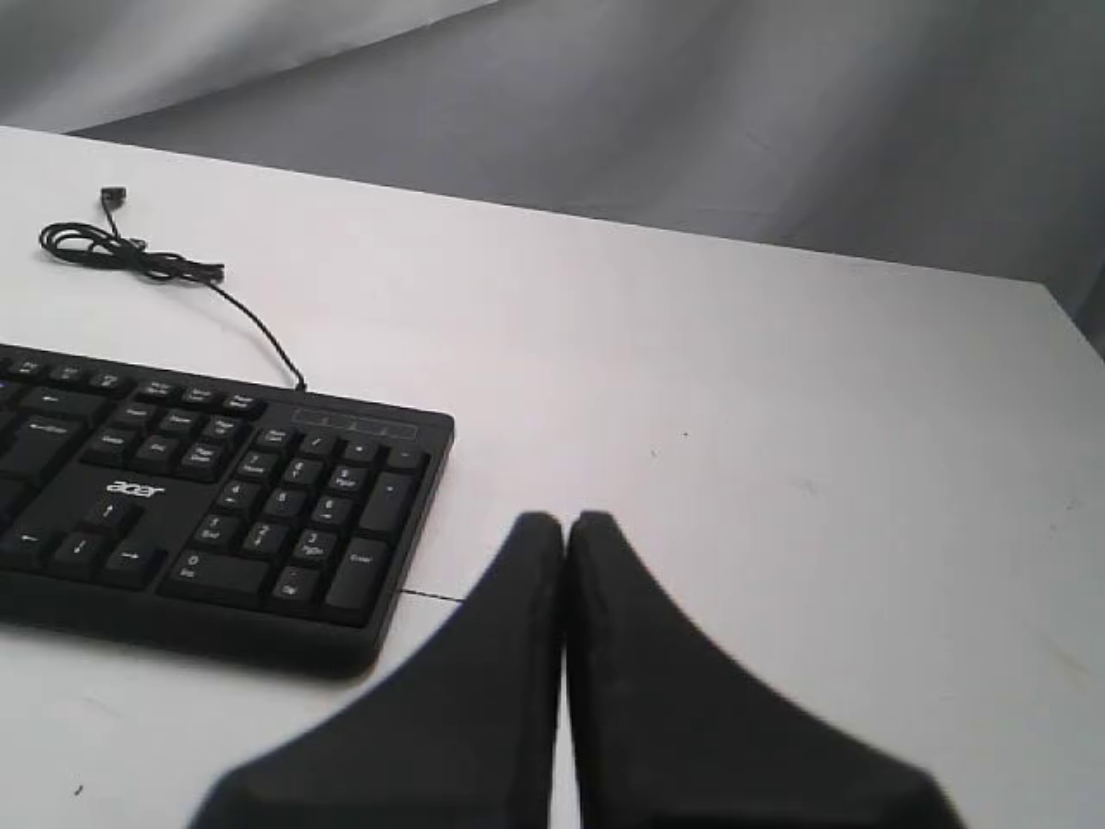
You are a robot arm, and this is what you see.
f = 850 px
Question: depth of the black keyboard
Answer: 13.0 inches.

